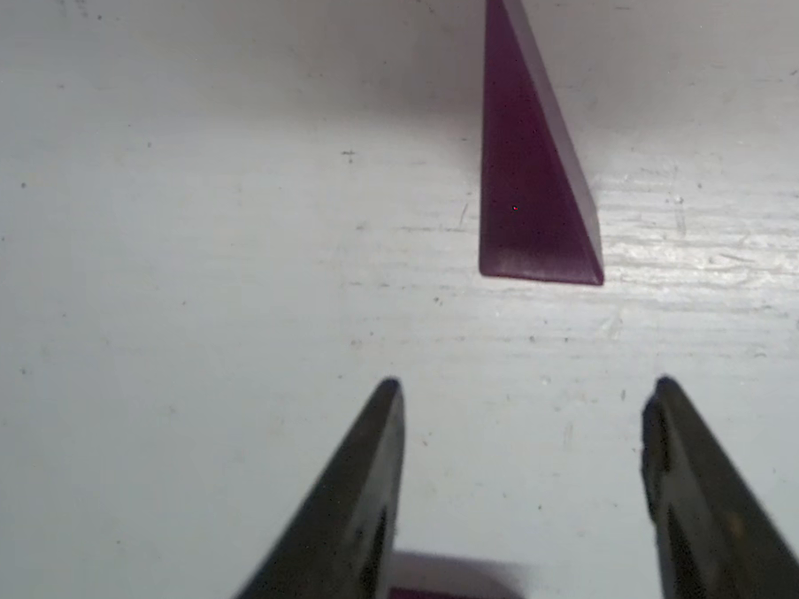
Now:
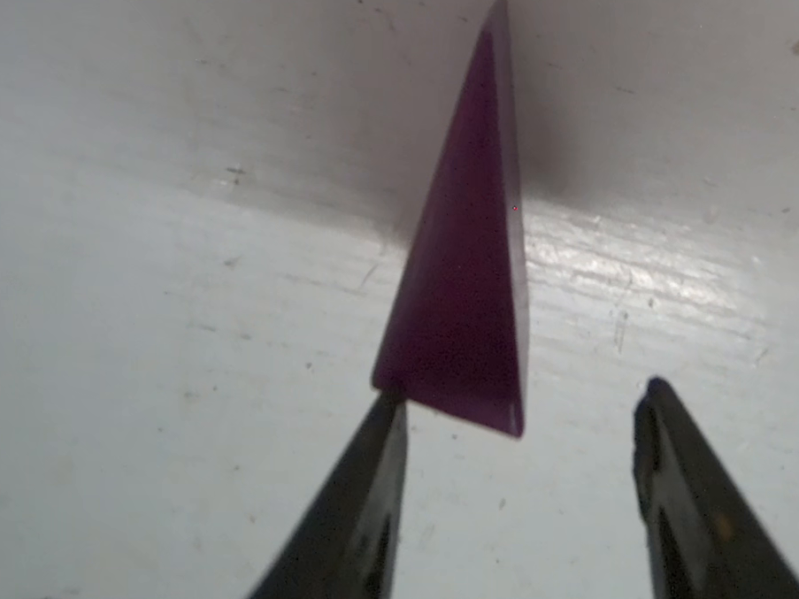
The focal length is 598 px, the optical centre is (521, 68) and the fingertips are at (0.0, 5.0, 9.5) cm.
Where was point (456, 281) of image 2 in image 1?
[518, 169]
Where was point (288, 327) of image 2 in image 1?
[414, 271]
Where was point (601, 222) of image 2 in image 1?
[636, 125]
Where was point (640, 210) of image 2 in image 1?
[665, 105]
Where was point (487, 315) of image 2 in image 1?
[549, 191]
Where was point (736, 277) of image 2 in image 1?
[768, 144]
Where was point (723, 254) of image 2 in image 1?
[749, 126]
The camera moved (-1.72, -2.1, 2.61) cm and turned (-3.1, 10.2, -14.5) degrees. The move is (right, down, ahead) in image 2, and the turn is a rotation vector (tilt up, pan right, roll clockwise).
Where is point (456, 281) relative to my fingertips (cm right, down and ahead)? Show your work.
Match in image 1: (518, 169)
Lens distortion: small
Corrected for the turn = (518, 169) rotated by (3.1, -10.2, 14.5) degrees = (390, 120)
Shift in y = 120 - 281 = -161 px
Pixels from centre = 120 - 68 = 52 px
Depth = (focal length * move down - pixels from centre * move ahead) / shift = (598 * (-2.1) - 52 * 2.61) / (-161) = (-1255.8 - 135.72) / (-161) = -1391.52 / (-161) = 8.6 cm
Right of the camera ≈ -0.9 cm
Down from the camera ≈ 2.9 cm
From the fingertips = (right, down, depth) - fingertips = (-0.9, 2.9, 8.6) - (0.0, 5.0, 9.5) = (-0.9, -2.1, -0.9) cm
If I closed now, would that point be between the fingertips? no
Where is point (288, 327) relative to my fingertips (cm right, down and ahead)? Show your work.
Match in image 1: (414, 271)
Lens distortion: small
Corrected for the turn = (414, 271) rotated by (3.1, -10.2, 14.5) degrees = (257, 198)
Shift in y = 198 - 327 = -129 px
Pixels from centre = 198 - 68 = 130 px
Depth = (focal length * move down - pixels from centre * move ahead) / shift = (598 * (-2.1) - 130 * 2.61) / (-129) = (-1255.8 - 339.3) / (-129) = -1595.1 / (-129) = 12.4 cm
Right of the camera ≈ -4.8 cm
Down from the camera ≈ 5.0 cm
From the fingertips = (right, down, depth) - fingertips = (-4.8, 5.0, 12.4) - (0.0, 5.0, 9.5) = (-4.8, 0.0, 2.9) cm
If I closed now, would that point be between the fingertips? no
